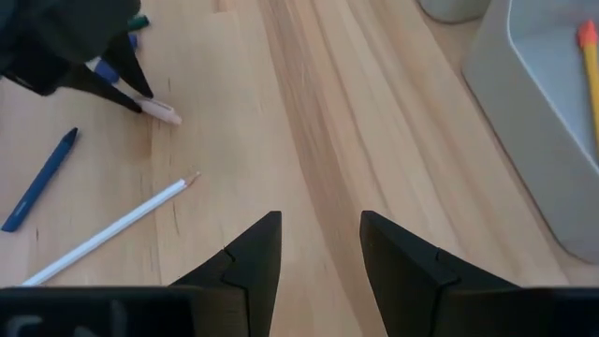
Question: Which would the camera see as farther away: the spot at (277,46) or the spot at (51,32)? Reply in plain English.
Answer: The spot at (277,46) is farther.

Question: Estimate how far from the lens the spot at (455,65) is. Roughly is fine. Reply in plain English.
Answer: About 25 cm.

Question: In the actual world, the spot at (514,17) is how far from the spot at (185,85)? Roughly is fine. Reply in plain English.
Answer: Straight line: 27 cm.

